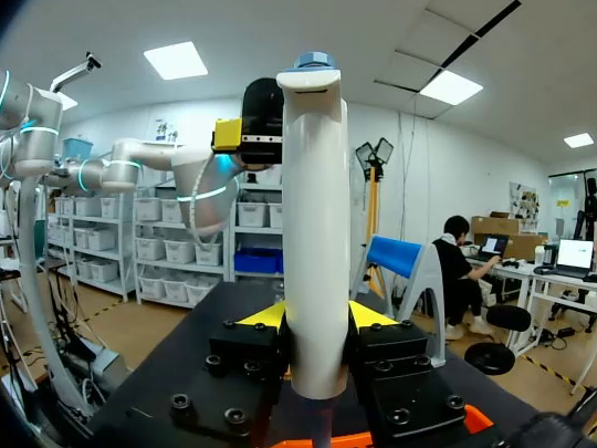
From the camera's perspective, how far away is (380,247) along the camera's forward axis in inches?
22.04

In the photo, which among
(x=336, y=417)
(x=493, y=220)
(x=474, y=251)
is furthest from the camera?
(x=493, y=220)

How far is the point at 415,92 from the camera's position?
7.227 ft

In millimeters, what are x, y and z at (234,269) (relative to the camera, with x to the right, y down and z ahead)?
(-610, 430, 2145)

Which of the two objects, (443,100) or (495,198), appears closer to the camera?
(443,100)

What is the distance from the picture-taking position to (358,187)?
8.914 ft

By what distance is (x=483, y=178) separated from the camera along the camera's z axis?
284.7 cm

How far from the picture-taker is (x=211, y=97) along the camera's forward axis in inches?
105.02

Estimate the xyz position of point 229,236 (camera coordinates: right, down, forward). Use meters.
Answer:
(-0.667, 0.118, 2.183)

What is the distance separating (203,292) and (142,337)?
81.3cm

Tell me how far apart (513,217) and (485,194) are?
0.905m

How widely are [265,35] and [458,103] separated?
7.904ft

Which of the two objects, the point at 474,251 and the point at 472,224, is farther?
the point at 472,224

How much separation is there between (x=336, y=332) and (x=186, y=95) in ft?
11.178

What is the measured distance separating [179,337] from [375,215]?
80.16 inches

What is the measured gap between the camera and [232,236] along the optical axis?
219.5 cm

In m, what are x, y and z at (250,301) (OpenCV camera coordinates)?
(-0.179, 0.282, 0.812)

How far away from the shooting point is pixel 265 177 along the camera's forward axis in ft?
7.456

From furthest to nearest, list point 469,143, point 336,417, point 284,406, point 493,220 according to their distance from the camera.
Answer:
point 469,143 → point 493,220 → point 284,406 → point 336,417

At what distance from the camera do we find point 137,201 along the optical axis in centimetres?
204.7

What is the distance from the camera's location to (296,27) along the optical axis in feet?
4.698

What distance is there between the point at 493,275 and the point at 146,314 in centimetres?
425.9

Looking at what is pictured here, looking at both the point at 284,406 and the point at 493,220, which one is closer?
the point at 284,406
